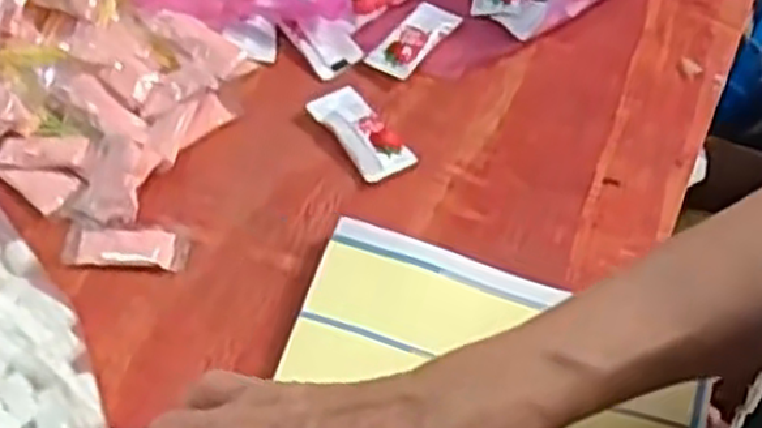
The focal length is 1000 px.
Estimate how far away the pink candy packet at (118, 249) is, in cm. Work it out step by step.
Edges: (65, 243), (189, 250)
True size ≈ 5.6 cm
Apparent size = √((189 - 65)² + (250 - 243)²) = 124 px
Distance from the camera = focal length · true size / apparent size = 1000 · 5.6 / 124 = 45.2 cm
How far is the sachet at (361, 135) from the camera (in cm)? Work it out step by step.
Edges: (328, 92), (395, 174)
True size ≈ 5.1 cm
Apparent size = √((395 - 328)² + (174 - 92)²) = 106 px
Distance from the camera = focal length · true size / apparent size = 1000 · 5.1 / 106 = 48.1 cm
